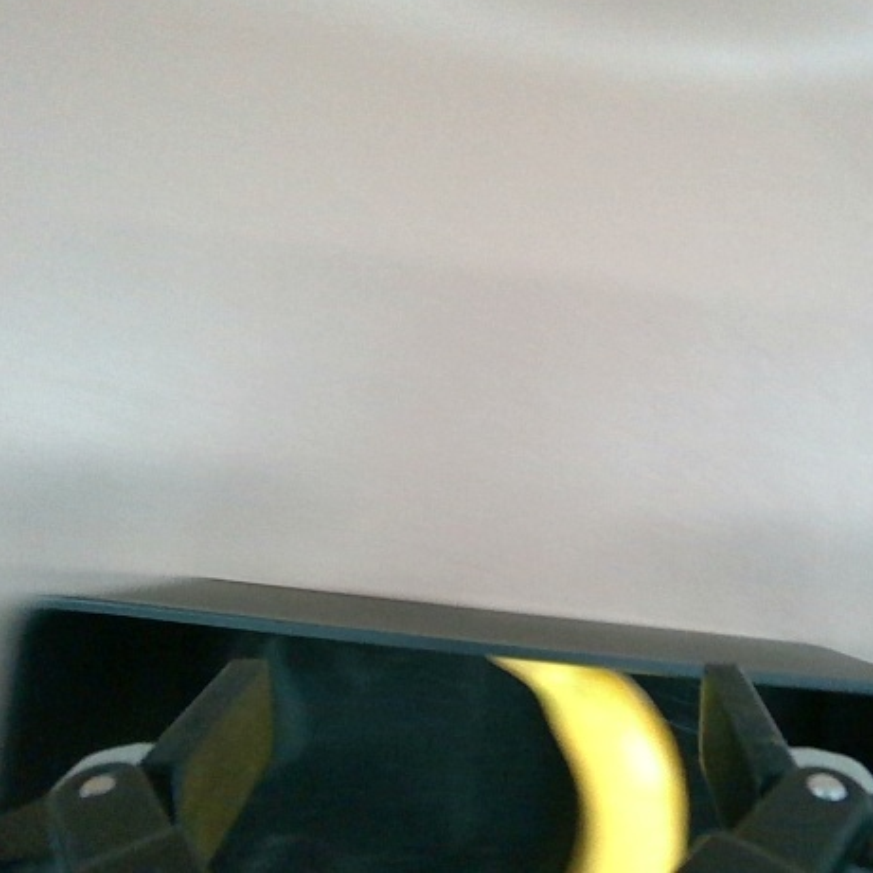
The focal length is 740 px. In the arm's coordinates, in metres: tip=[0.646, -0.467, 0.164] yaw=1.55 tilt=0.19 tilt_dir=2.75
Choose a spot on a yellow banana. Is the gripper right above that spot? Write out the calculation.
Yellow banana: at (612, 735)
Going straight down, the gripper lands at: (485, 602)
Gap right in the image: about 0.045 m
Gap up in the image: about -0.041 m
Image right, in the arm's axes = (cos(yaw), sin(yaw)) = (cos(1.55), sin(1.55)) = (0.021, 1.000)
Image up, in the arm's axes = (-sin(yaw), cos(yaw)) = (-1.000, 0.021)
Move = gap right * image right + gap up * image up = 0.045 * (0.021, 1.000) + (-0.041) * (-1.000, 0.021) = (0.042, 0.044) m
Target = tip + move = (0.646, -0.467) + (0.042, 0.044) = (0.688, -0.423) m
Length of the move = sqrt(0.042^2 + 0.044^2) = 0.061 m
Lined up (within 0.02 m)? 0.061 >= 0.02, so no
